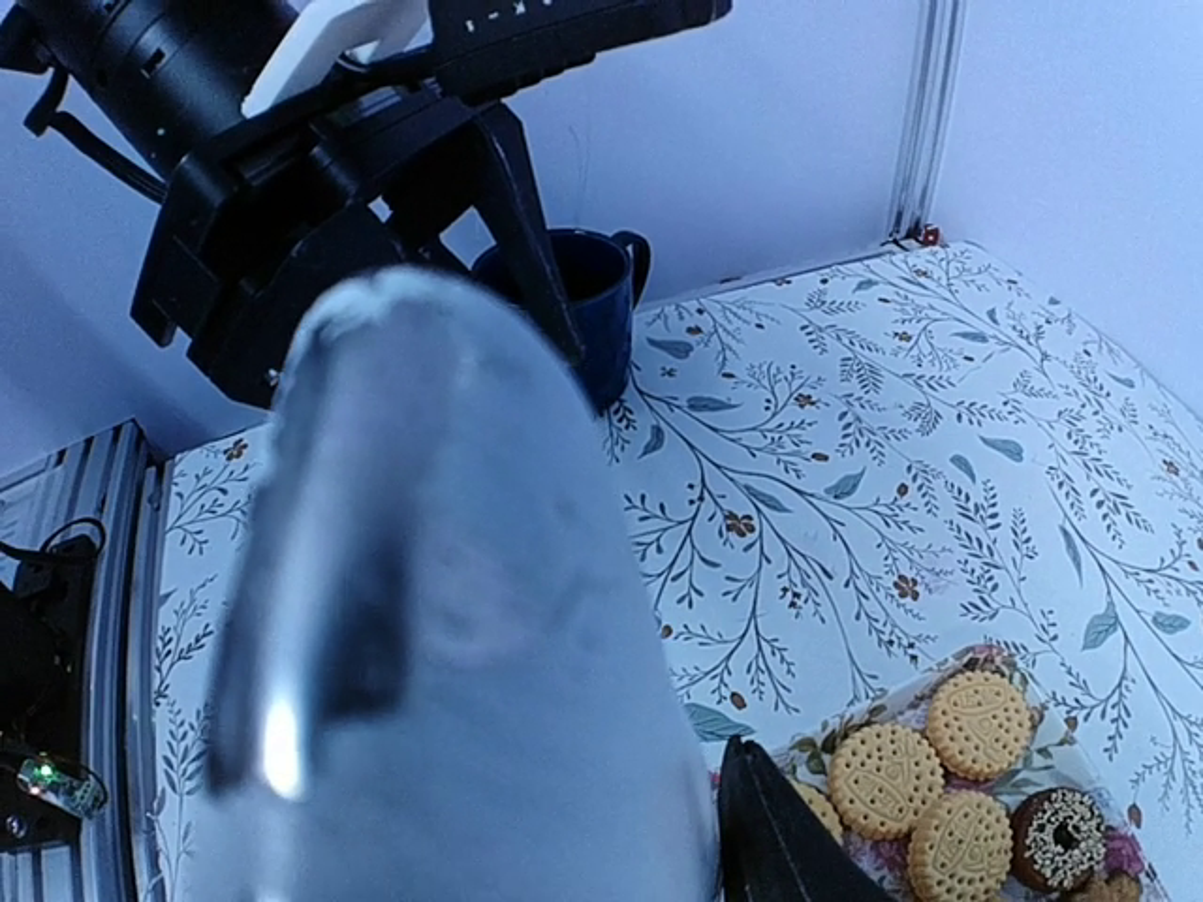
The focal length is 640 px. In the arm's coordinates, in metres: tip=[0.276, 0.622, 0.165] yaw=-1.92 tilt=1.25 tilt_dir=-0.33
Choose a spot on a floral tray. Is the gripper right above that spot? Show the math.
Floral tray: pixel (1055, 762)
Where the gripper would land: (634, 886)
Offset right in the picture ≈ 0.182 m
Offset up in the picture ≈ 0.020 m
Picture right, in the arm's axes = (cos(yaw), sin(yaw)) = (cos(-1.92), sin(-1.92)) = (-0.342, -0.940)
Picture up, in the arm's axes = (-sin(yaw), cos(yaw)) = (0.940, -0.342)
Move = offset right × picture right + offset up × picture up = 0.182 × (-0.342, -0.940) + 0.020 × (0.940, -0.342) = (-0.043, -0.178) m
New position = tip + move = (0.276, 0.622) + (-0.043, -0.178) = (0.233, 0.444) m
Length of the move = √((-0.043)² + (-0.178)²) = 0.183 m
Lined up (within 0.02 m)? 0.183 ≥ 0.02, so no
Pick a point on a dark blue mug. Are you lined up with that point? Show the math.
Dark blue mug: pixel (621, 264)
Where the gripper would land: (634, 886)
Offset right in the picture ≈ 0.007 m (measured parallel to the ground, though from here the point appears left of the landing spot)
Offset up in the picture ≈ 0.290 m
Picture right, in the arm's axes = (cos(yaw), sin(yaw)) = (cos(-1.92), sin(-1.92)) = (-0.342, -0.940)
Picture up, in the arm's axes = (-sin(yaw), cos(yaw)) = (0.940, -0.342)
Move = offset right × picture right + offset up × picture up = 0.007 × (-0.342, -0.940) + 0.290 × (0.940, -0.342) = (0.270, -0.106) m
New position = tip + move = (0.276, 0.622) + (0.270, -0.106) = (0.546, 0.516) m
Length of the move = √(0.270² + (-0.106)²) = 0.290 m
Lined up (within 0.02 m)? 0.290 ≥ 0.02, so no
